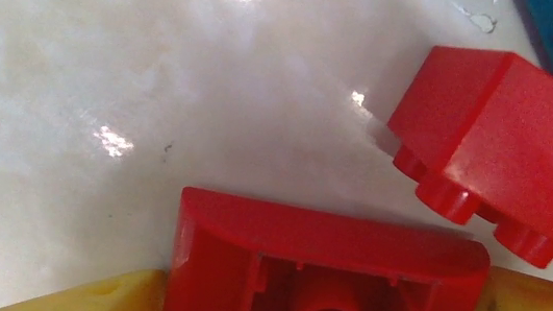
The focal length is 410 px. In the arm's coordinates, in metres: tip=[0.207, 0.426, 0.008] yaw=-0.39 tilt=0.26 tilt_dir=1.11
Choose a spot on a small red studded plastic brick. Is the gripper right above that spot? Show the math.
Small red studded plastic brick: pixel (324, 289)
Going straight down, the gripper lands at: (316, 286)
Offset right in the picture ~ 0.001 m
Offset up in the picture ~ 0.009 m
Picture right, in the arm's axes = (cos(yaw), sin(yaw)) = (cos(-0.39), sin(-0.39)) = (0.925, -0.380)
Picture up, in the arm's axes = (-sin(yaw), cos(yaw)) = (0.380, 0.925)
Move = offset right * picture right + offset up * picture up = 0.001 * (0.925, -0.380) + 0.009 * (0.380, 0.925) = (0.004, 0.008) m
Target = tip + move = (0.207, 0.426) + (0.004, 0.008) = (0.211, 0.434) m
Length of the move = sqrt(0.004**2 + 0.008**2) = 0.009 m
Lined up (within 0.02 m)? 0.009 < 0.02, so yes
